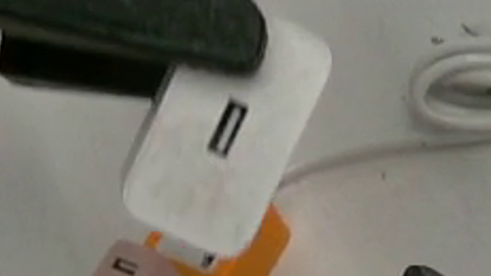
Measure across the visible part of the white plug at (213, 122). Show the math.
Physical size ≈ 3.2 cm
Edges: (158, 97), (289, 157)
Size in the image = √((289 − 158)² + (157 − 97)²) = 144 px
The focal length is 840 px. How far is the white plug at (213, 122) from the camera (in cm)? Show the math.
Distance = focal length × physical size ÷ size in the image = 840 × 3.2 ÷ 144 = 18.7 cm
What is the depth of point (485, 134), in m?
0.388
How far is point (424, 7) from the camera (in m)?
0.454
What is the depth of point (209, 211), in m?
0.184
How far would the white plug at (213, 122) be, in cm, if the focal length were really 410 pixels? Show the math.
Distance = focal length × physical size ÷ size in the image = 410 × 3.2 ÷ 144 = 9.1 cm
